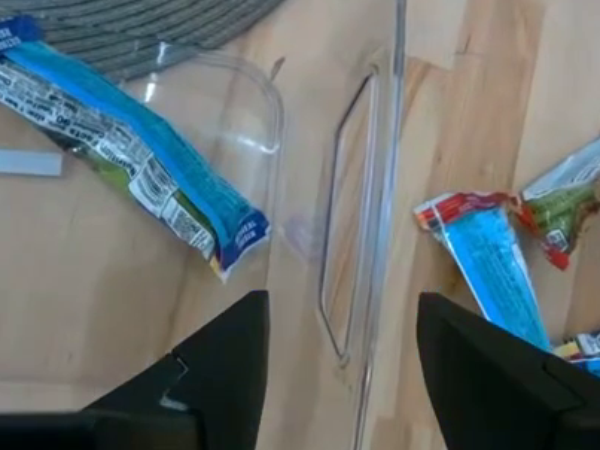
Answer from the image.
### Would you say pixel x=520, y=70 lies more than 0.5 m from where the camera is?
no

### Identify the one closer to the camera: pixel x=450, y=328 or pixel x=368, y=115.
pixel x=450, y=328

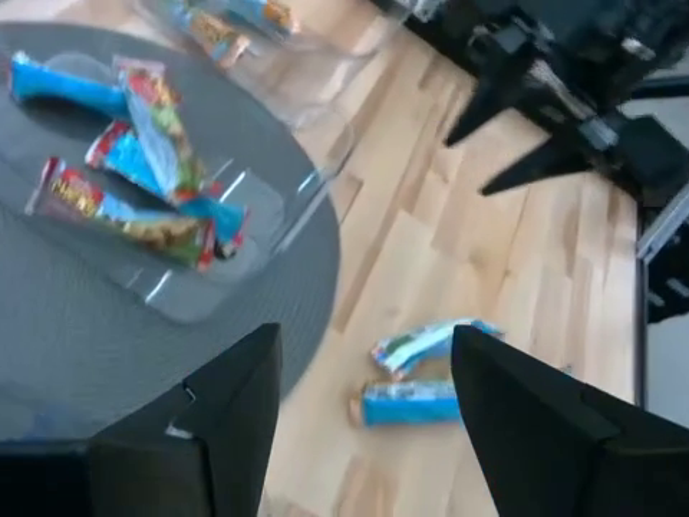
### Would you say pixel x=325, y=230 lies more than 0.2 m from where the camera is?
yes

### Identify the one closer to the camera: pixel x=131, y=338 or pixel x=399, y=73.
pixel x=131, y=338

